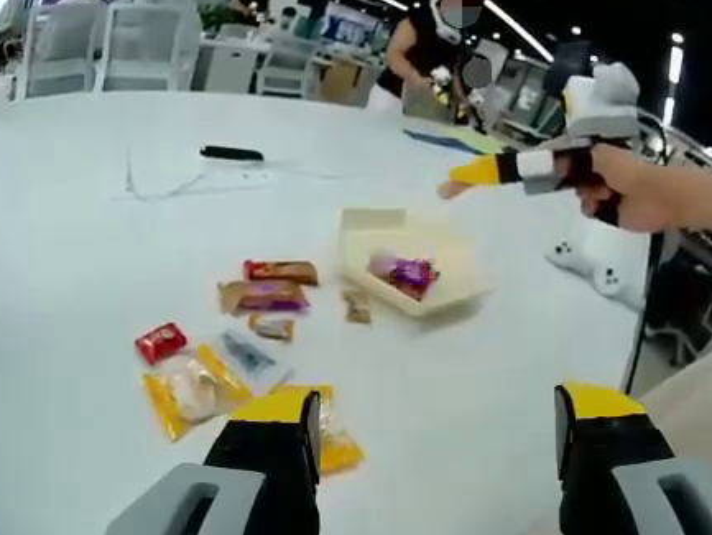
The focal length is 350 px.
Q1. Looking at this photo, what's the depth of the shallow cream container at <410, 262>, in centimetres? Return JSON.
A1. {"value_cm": 42.4}

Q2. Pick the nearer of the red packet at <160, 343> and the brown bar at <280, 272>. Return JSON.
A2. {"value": "red packet"}

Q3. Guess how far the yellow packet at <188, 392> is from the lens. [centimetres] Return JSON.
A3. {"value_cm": 21.7}

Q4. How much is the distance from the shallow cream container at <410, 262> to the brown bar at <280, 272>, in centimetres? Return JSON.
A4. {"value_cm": 15.8}

